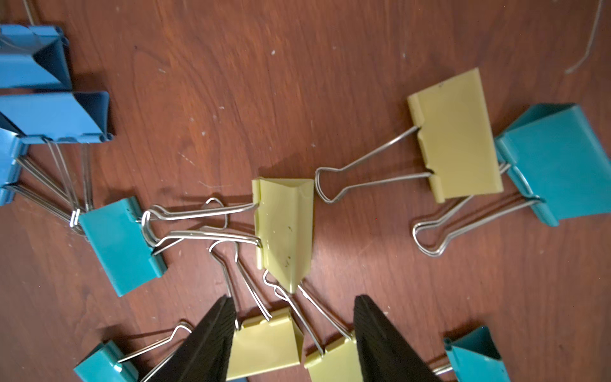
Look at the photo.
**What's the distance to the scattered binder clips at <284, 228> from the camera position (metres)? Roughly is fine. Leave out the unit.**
0.10

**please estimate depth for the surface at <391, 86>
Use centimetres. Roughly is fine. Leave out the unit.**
11

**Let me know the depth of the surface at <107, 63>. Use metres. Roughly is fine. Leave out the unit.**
0.12

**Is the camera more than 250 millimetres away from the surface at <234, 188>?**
no

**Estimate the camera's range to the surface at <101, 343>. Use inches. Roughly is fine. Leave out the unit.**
6

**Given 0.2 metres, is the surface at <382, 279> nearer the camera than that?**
yes

